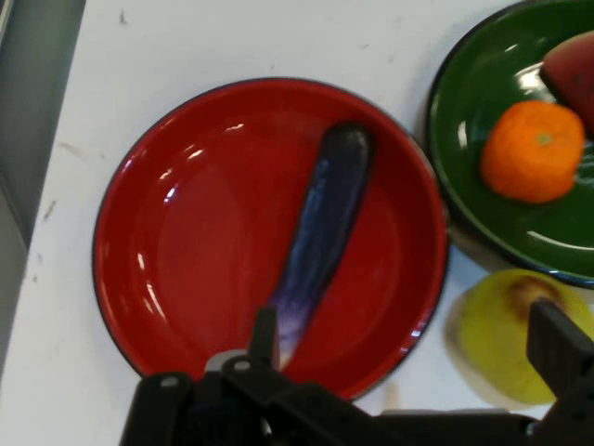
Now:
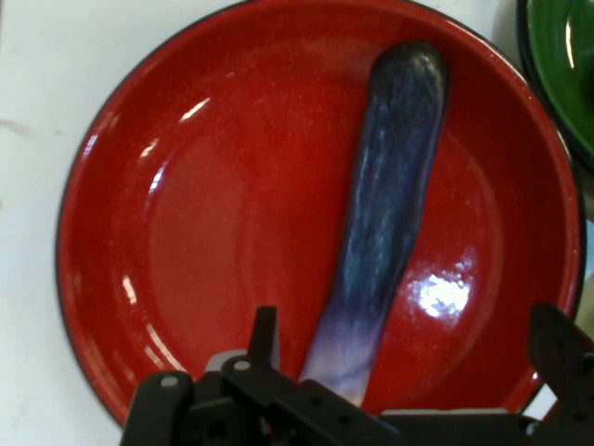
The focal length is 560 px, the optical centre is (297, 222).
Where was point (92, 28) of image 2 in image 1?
[135, 85]
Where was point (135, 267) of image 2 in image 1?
[148, 257]
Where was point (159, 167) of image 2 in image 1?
[171, 188]
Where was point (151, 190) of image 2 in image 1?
[164, 203]
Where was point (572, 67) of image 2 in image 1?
[461, 148]
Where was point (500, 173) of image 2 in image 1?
[404, 215]
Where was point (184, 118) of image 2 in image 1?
[192, 156]
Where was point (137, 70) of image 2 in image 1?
[164, 121]
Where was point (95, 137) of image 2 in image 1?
[129, 161]
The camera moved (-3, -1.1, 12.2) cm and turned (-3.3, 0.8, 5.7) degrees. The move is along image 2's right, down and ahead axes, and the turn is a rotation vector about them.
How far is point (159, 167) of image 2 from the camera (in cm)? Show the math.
Match in image 1: (171, 188)
Lens distortion: small
With the camera's turn undone = (171, 188) rotated by (3.3, -0.8, -5.7) degrees = (158, 169)
Shift in y = 169 − 167 = 2 px, too small to triangulate
Estimated depth ≈ 30.3 cm
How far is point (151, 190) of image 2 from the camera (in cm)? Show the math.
Match in image 1: (164, 203)
Lens distortion: small
With the camera's turn undone = (164, 203) rotated by (3.3, -0.8, -5.7) degrees = (152, 184)
Shift in y = 184 − 190 = -6 px, too small to triangulate
Estimated depth ≈ 30.1 cm
